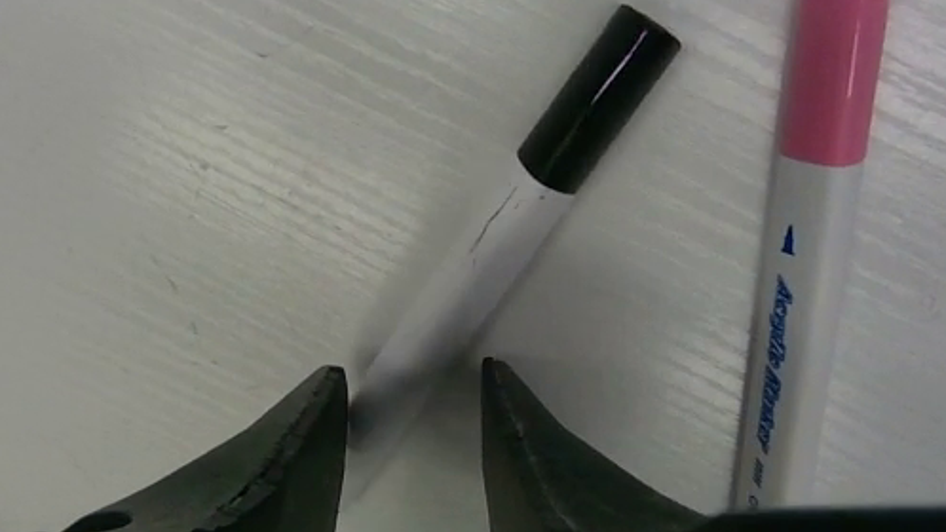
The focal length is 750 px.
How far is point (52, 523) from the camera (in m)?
0.196
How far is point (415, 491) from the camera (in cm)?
16.5
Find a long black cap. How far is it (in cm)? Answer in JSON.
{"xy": [635, 50], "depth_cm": 11.6}
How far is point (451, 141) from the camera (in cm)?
13.7
